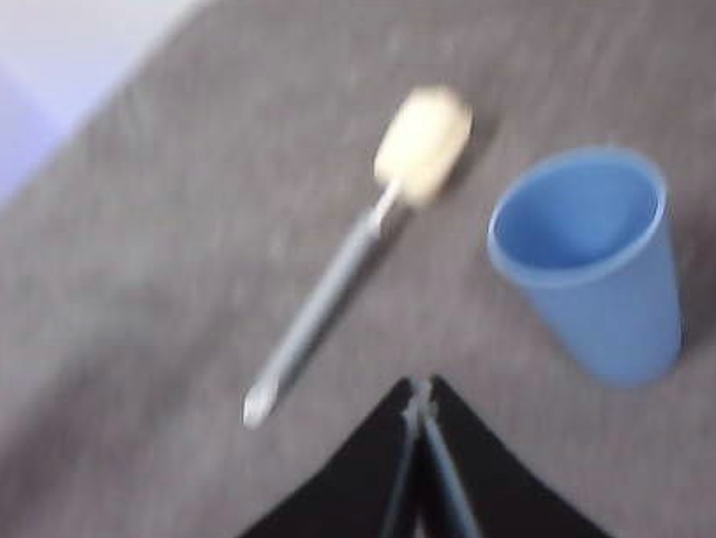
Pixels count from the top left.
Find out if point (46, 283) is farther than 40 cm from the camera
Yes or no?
yes
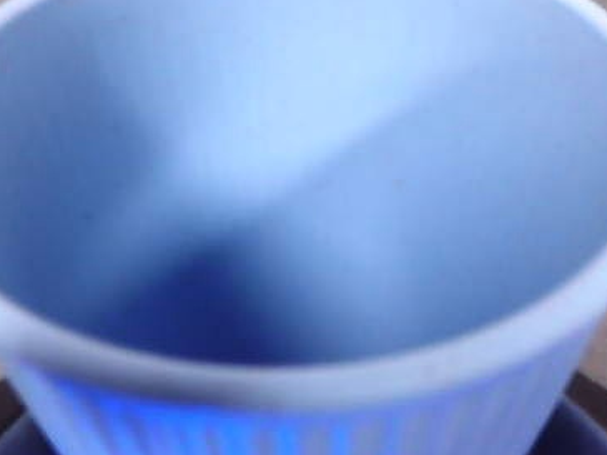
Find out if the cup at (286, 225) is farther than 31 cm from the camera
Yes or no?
no
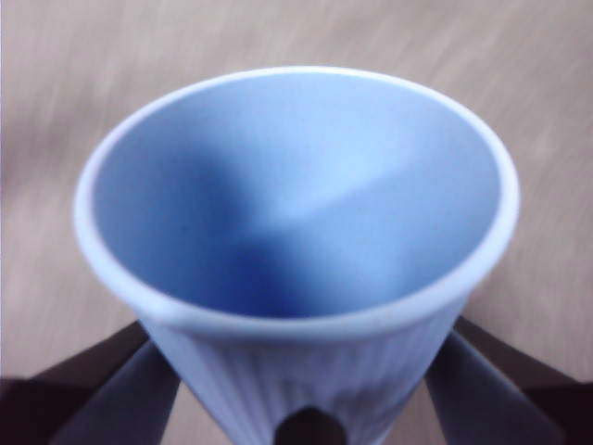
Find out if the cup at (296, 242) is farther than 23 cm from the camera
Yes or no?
no
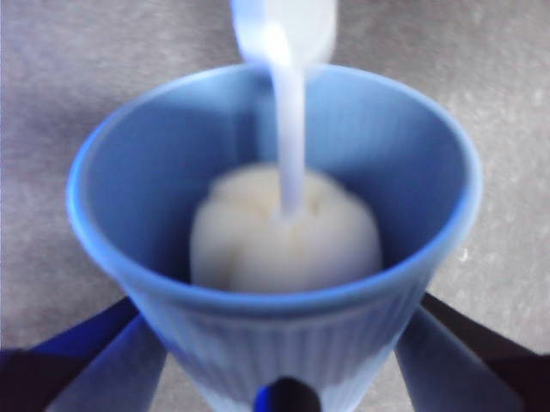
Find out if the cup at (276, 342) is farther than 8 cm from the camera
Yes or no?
no
